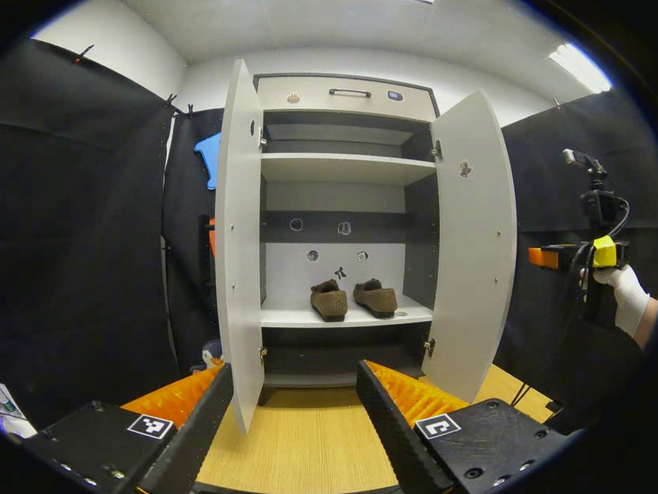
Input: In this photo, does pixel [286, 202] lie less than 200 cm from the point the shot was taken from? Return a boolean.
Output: True
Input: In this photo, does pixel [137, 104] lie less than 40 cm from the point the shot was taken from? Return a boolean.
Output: False
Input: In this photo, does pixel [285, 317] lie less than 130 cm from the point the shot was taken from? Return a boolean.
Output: True
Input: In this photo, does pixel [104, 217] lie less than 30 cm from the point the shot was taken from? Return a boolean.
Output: False
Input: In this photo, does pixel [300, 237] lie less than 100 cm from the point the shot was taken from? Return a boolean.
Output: True
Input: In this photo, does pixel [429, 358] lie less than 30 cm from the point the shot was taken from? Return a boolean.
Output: False
